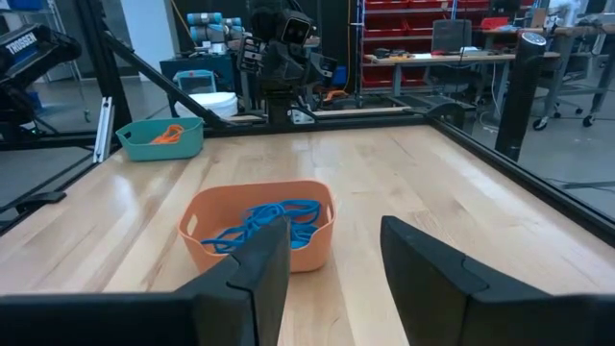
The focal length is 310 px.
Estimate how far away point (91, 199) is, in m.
0.480
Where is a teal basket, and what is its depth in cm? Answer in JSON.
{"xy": [139, 133], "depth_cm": 66.0}
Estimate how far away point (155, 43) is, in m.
3.822
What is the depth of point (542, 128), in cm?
305.1
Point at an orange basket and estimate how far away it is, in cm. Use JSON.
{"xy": [218, 206], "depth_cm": 36.3}
